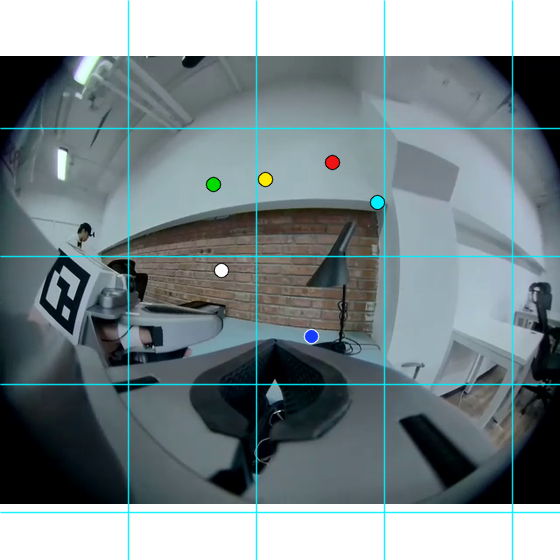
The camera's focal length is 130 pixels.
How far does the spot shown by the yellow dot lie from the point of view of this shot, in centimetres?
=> 60.7
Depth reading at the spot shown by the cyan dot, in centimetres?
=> 49.3
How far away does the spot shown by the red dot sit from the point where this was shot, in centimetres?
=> 52.6
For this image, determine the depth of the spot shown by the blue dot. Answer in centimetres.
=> 62.4
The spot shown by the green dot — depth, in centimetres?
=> 68.1
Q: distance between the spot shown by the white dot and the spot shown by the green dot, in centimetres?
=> 57.0
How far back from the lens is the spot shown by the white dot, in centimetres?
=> 83.2
